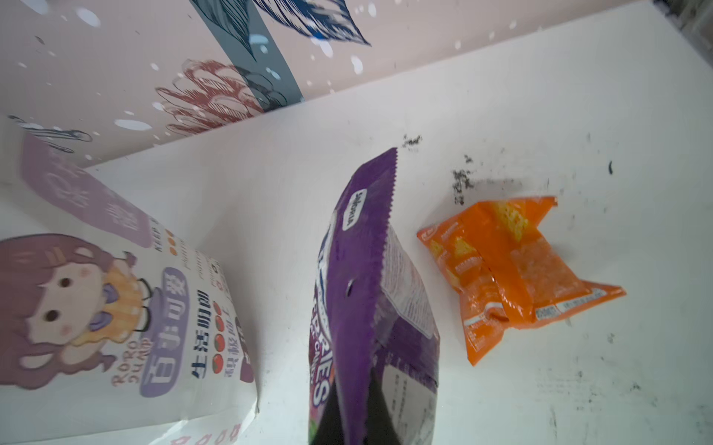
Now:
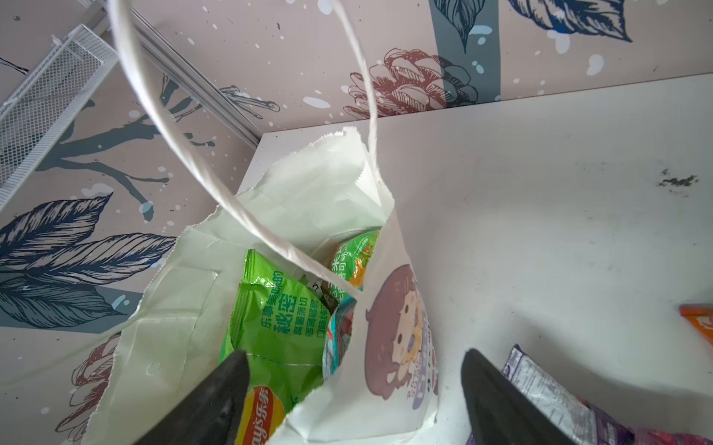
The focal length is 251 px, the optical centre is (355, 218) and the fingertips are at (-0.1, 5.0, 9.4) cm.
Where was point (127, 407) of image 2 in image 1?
out of view
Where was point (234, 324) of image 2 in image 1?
out of view
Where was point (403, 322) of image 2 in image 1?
[60, 297]
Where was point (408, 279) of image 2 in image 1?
[62, 250]
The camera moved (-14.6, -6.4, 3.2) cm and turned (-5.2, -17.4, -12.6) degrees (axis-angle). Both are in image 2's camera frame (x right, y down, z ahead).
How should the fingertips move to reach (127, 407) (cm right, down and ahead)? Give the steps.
In image 1: out of view, so can't triangulate
Depth ≈ 16.4 cm
Right of the camera ≈ -15.1 cm
Down from the camera ≈ 11.7 cm
Offset = (right, down, depth) - fingertips = (-15.1, 11.7, 16.4) - (-0.1, 5.0, 9.4) = (-15.0, 6.7, 7.0) cm
Would closing now pinch that exact spot? no
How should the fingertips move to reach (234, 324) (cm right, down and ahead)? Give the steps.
In image 1: out of view, so can't triangulate
Depth ≈ 20.6 cm
Right of the camera ≈ -10.0 cm
Down from the camera ≈ 8.2 cm
Offset = (right, down, depth) - fingertips = (-10.0, 8.2, 20.6) - (-0.1, 5.0, 9.4) = (-9.9, 3.2, 11.2) cm
Would closing now pinch that exact spot? no
